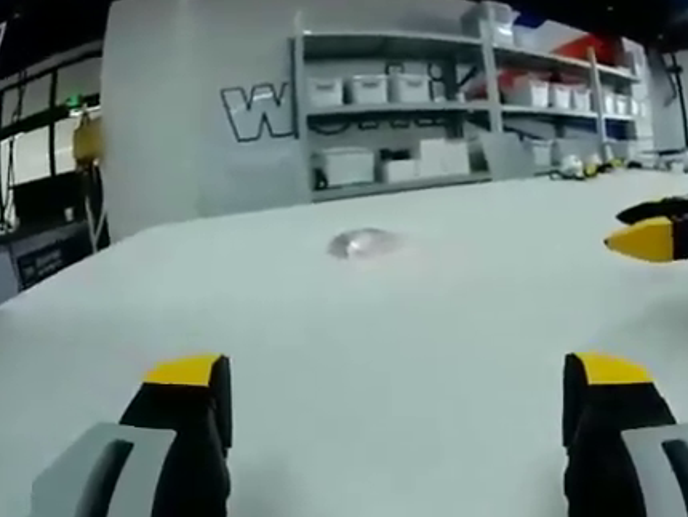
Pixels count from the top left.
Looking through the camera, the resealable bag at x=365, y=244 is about 0.45 m away.
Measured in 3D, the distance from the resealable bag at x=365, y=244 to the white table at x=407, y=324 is 0.22 m.
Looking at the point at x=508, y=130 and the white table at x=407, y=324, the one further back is the point at x=508, y=130.
